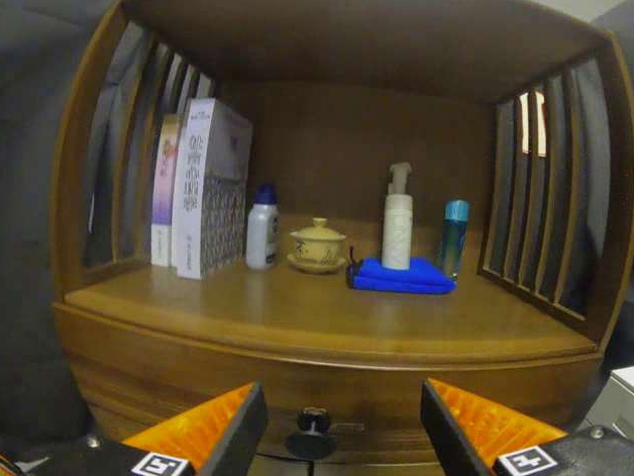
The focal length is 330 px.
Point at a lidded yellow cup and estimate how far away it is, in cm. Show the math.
Pixel: (316, 246)
Edges: (293, 245), (345, 245)
Apparent span = 345 - 293 = 52 px
True span ~ 7.3 cm
Distance = focal length * true span / apparent span = 330 * 7.3 / 52 = 46.3 cm
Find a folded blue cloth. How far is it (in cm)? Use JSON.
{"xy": [401, 277], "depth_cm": 41.6}
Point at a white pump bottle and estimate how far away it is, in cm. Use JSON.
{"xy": [398, 217], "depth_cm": 48.1}
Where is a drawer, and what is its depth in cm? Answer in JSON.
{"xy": [338, 381], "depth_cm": 23.3}
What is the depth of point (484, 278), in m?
0.523
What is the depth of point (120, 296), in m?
0.286
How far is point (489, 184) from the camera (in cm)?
55.2
